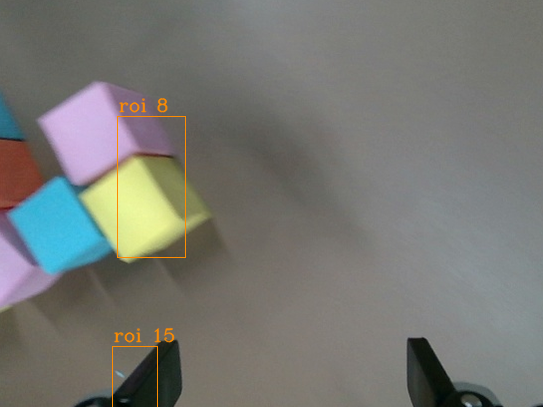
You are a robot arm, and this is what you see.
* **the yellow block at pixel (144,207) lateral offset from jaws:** 12.7 cm left.
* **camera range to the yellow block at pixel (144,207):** 30.3 cm.
